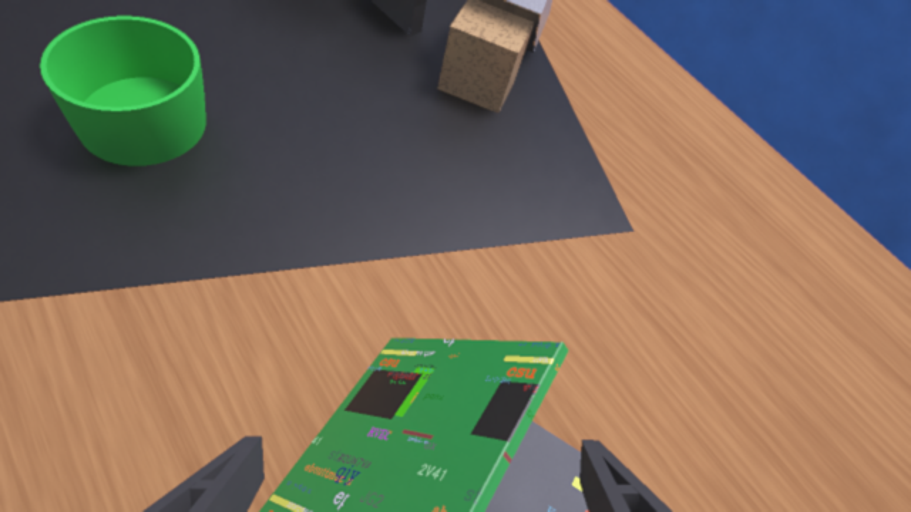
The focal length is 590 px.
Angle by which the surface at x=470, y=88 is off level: 90 degrees
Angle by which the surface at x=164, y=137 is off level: 85 degrees
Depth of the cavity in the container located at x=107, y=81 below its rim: 4 cm
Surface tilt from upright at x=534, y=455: 90 degrees
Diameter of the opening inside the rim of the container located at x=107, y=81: 7 cm
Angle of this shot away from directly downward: 35 degrees
